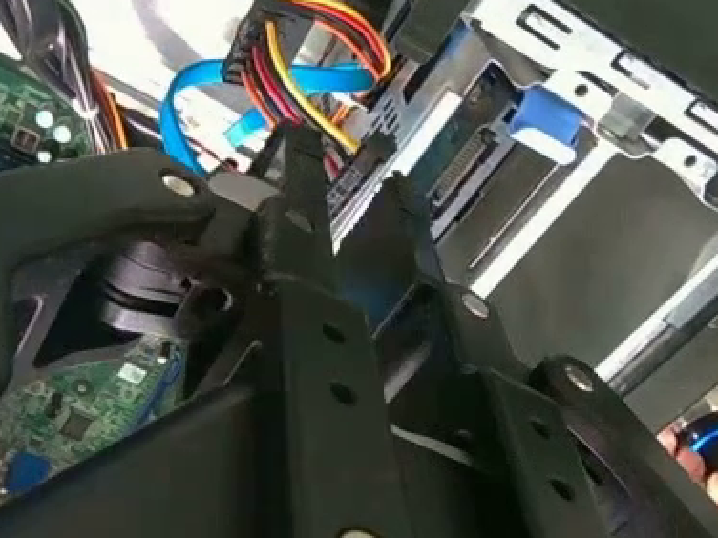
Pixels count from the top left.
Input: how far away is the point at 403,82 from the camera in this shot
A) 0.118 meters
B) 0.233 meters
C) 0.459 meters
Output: B
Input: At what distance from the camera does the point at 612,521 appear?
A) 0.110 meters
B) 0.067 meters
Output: A
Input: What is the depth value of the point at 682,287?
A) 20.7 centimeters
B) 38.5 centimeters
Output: A
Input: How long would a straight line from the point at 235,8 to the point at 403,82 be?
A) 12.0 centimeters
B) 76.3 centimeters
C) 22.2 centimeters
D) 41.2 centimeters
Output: A
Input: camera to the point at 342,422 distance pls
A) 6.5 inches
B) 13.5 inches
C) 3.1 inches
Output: C
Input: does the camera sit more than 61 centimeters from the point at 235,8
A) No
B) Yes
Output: A
